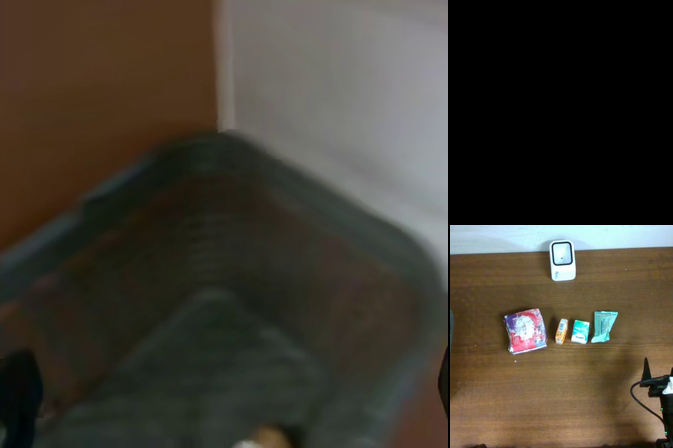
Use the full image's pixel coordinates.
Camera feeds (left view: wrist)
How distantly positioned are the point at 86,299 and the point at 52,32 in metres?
0.333

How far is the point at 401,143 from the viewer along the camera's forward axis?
55.5cm

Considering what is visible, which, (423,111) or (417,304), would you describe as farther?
(423,111)

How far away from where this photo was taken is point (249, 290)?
583 millimetres

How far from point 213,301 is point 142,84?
351mm

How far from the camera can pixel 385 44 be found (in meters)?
0.494

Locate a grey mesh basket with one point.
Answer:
(392, 267)

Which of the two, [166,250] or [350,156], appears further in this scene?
[350,156]

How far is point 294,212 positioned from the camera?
1.479 ft

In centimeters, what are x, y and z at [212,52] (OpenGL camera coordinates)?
(-2.0, 29.7, -70.3)

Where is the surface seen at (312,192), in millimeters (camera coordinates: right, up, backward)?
(93, 33, -415)

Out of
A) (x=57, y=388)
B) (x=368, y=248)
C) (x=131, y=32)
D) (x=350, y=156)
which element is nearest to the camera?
(x=368, y=248)

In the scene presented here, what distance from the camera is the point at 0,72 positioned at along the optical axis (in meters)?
0.494

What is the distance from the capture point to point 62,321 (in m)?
0.451

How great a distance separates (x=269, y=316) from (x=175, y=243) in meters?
0.169

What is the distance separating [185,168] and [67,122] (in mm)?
218

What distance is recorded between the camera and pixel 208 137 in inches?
18.06

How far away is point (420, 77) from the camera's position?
1.595 ft
